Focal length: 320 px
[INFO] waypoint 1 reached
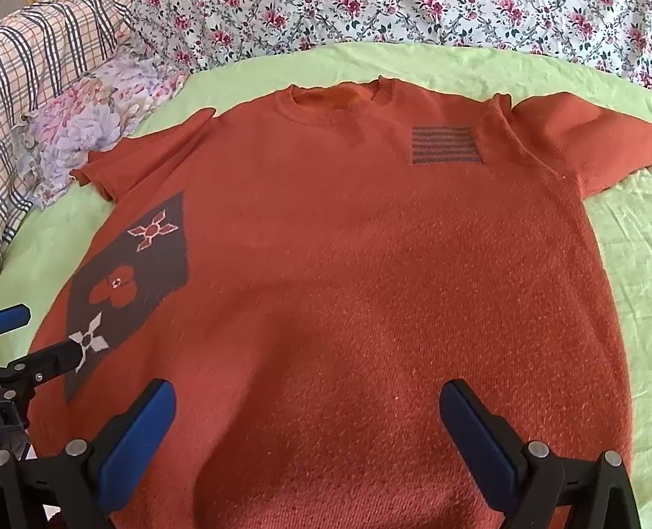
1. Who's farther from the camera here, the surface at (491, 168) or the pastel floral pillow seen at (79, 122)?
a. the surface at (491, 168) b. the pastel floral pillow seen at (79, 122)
b.
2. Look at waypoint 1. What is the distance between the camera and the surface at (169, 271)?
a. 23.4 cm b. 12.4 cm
a.
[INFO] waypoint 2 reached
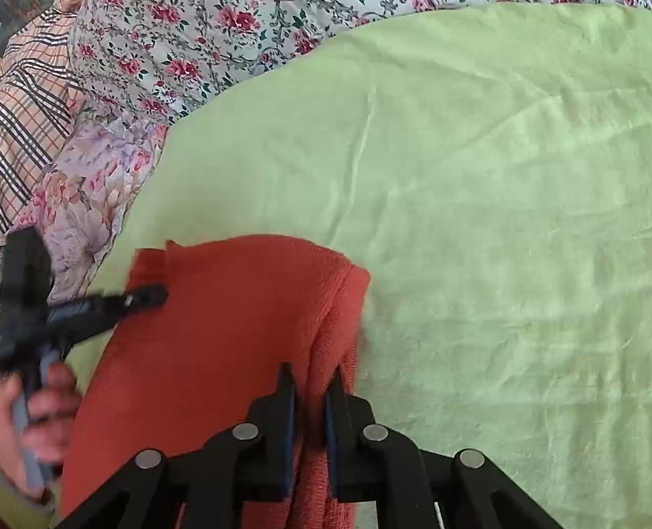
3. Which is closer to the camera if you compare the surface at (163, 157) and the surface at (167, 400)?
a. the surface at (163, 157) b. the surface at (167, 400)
b.
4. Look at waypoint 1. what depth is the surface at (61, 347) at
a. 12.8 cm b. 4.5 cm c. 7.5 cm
a.
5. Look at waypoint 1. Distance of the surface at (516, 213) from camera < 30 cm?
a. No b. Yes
b.
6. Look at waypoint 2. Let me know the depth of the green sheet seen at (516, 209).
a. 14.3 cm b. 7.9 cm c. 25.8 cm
a.
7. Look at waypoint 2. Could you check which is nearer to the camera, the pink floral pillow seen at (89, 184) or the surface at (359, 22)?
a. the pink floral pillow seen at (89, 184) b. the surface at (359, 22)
b.
